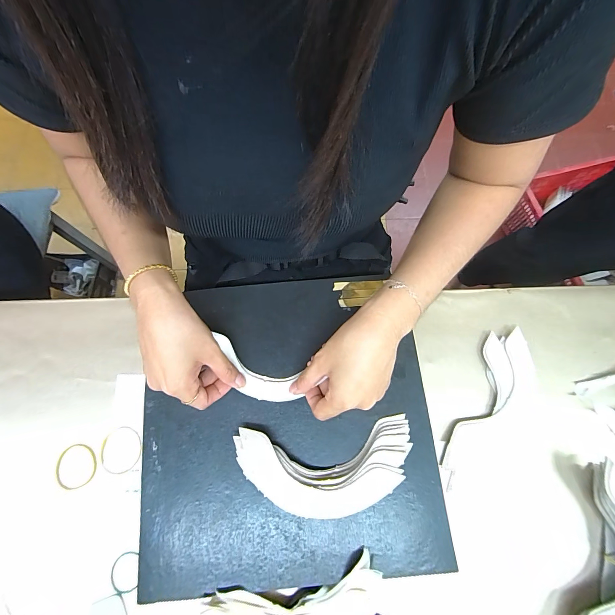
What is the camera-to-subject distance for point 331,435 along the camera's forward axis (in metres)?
0.319

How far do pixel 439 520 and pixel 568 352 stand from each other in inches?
9.93

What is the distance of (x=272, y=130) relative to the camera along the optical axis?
191 mm

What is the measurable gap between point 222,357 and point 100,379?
6.92 inches

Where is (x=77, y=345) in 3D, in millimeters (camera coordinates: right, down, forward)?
(-284, 48, 373)

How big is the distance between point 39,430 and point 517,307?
0.584 m

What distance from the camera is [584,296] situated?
0.391m

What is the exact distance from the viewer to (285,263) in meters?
0.386

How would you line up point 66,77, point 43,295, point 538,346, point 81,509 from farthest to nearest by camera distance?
point 43,295
point 538,346
point 81,509
point 66,77

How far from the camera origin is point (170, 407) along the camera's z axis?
32.8 centimetres

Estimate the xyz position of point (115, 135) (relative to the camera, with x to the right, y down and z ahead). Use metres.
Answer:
(-0.116, -0.103, 0.181)

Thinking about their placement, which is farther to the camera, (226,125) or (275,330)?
(275,330)

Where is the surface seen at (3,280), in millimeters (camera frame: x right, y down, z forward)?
(-550, -49, 547)

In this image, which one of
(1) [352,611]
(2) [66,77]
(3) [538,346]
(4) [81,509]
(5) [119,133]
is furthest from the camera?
(3) [538,346]

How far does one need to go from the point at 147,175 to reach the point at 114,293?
89.1 centimetres

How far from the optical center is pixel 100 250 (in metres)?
0.866

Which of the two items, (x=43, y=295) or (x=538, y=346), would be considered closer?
(x=538, y=346)

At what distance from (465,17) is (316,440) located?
334 millimetres

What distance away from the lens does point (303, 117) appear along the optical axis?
17.9 cm

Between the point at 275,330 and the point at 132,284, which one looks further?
the point at 275,330

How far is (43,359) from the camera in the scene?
36.7 centimetres

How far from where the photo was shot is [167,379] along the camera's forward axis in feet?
0.888

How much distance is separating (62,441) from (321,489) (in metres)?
0.292
